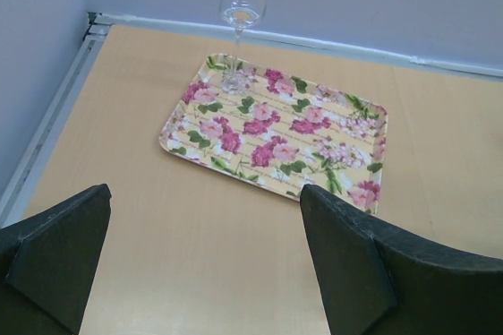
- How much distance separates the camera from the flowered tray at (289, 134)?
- 50.4 centimetres
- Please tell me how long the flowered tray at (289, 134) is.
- 29.7 centimetres
